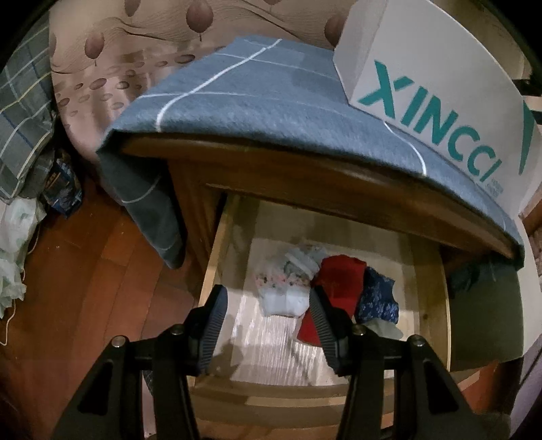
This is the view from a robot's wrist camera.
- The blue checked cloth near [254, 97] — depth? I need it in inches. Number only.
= 3
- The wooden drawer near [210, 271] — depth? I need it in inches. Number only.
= 8
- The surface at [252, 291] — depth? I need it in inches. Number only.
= 11
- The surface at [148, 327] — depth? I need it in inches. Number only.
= 17
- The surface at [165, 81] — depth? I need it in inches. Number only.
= 4
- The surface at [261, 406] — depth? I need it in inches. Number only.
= 6
